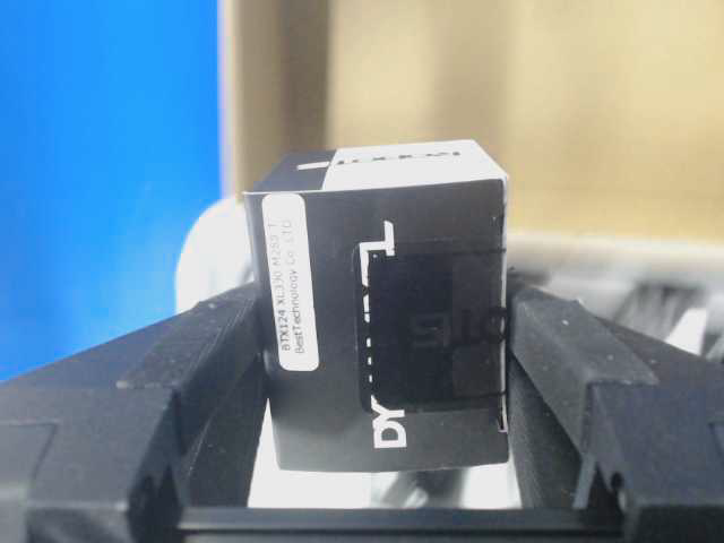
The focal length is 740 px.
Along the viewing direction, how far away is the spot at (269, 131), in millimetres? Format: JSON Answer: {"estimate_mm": 314}
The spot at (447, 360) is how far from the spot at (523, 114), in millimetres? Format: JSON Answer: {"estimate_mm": 239}
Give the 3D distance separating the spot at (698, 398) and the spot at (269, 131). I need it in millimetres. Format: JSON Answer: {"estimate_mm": 251}
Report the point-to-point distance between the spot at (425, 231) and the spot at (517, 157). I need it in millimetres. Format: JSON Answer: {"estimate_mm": 241}
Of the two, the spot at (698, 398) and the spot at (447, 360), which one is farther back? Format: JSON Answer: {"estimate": "spot at (447, 360)"}
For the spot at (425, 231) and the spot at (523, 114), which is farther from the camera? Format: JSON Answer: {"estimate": "spot at (523, 114)"}
